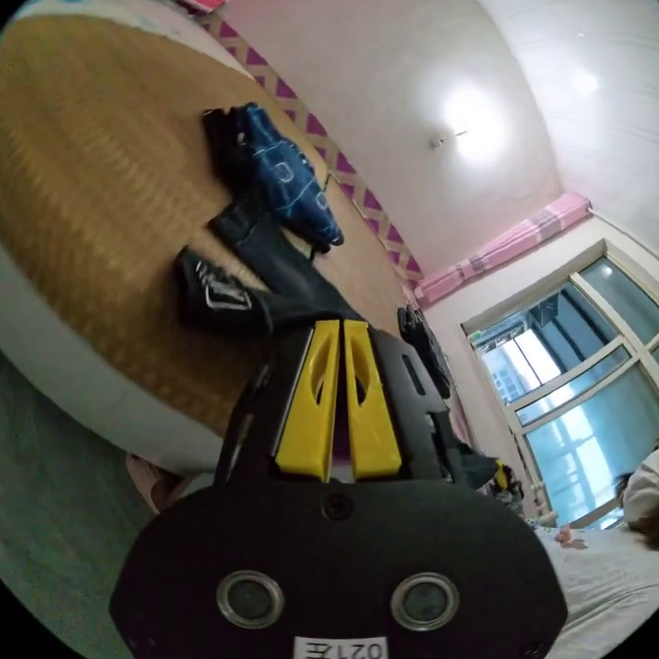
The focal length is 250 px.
Please give distance of the point at column 426, row 209 from the point at column 529, row 464. Use meters. No need to be exact. Reply in plain English. Answer: ~2.2 meters
What depth would a depth sensor at the camera report for the point at column 426, row 209, in meters? No need to be exact. Reply in plain English. Answer: I'd estimate 1.9 meters.
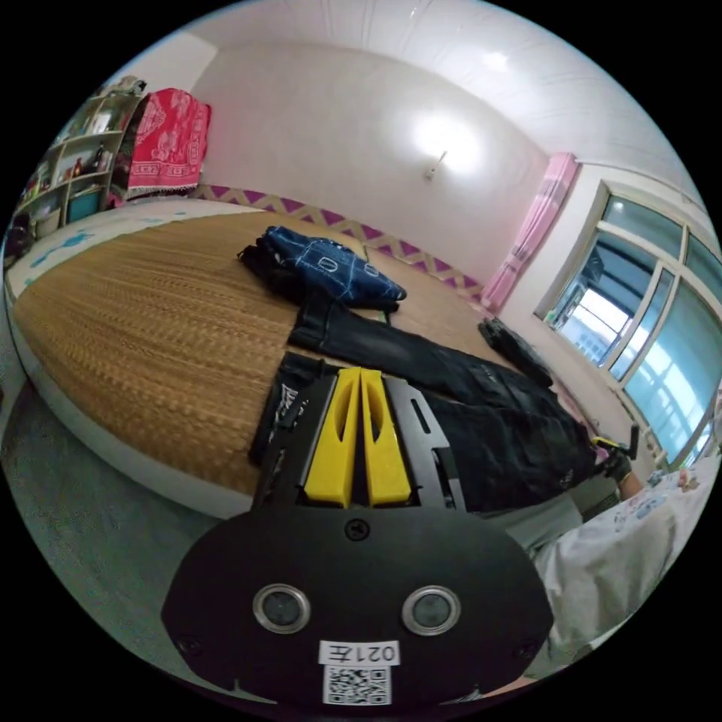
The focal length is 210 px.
Please give distance of the point at column 388, row 296 from the point at column 238, row 238. Use meters. No need to be exact. Reply in plain English. Answer: ~0.6 meters
What depth would a depth sensor at the camera report for the point at column 448, row 214, in meters? No need to be exact. Reply in plain English. Answer: I'd estimate 1.6 meters.
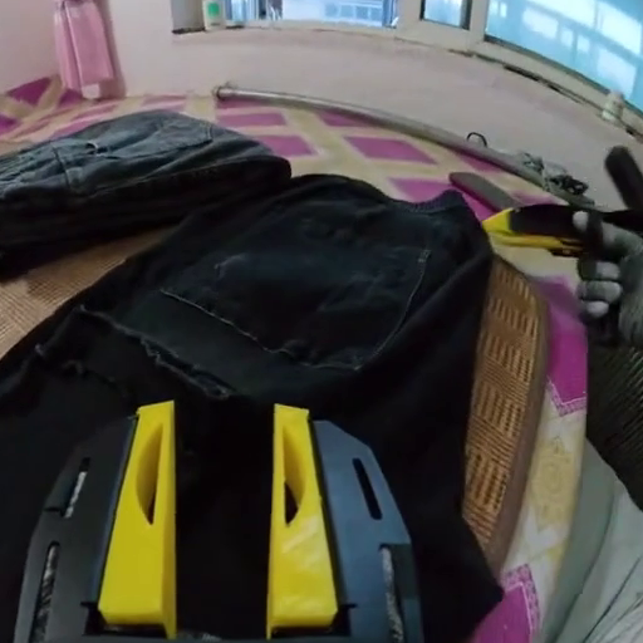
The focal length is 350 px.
Please give distance of the point at column 490, row 491 from the point at column 138, row 559. Use meters. No need to be exact. Reply in plain English. Answer: ~0.2 meters
What depth would a depth sensor at the camera report for the point at column 516, row 516, in meters? No need to be exact. Reply in plain English. Answer: I'd estimate 0.2 meters.
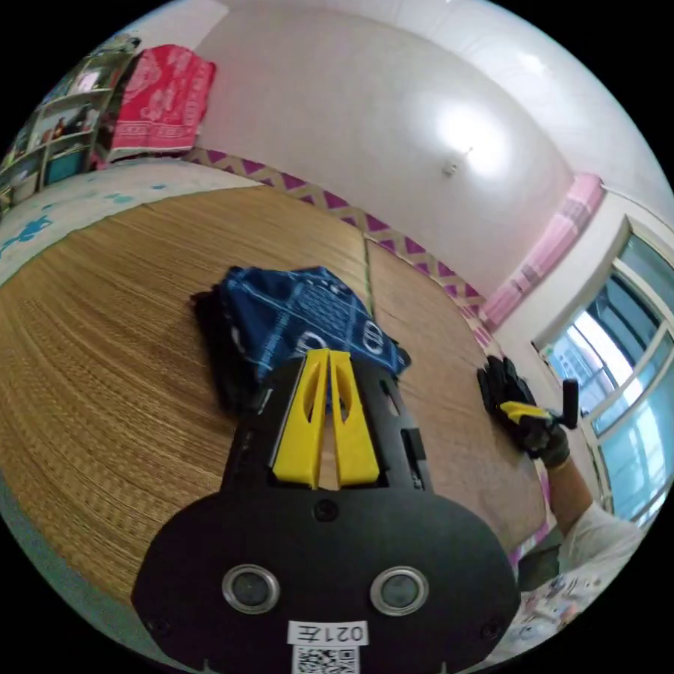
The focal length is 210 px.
Please give distance of the point at column 355, row 338 from the point at column 183, row 300. Use meters. No need to be exact. Reply in plain English. Answer: ~0.3 meters
What depth would a depth sensor at the camera report for the point at column 166, row 418, in meters? No need to be exact. Reply in plain English. Answer: I'd estimate 0.2 meters.
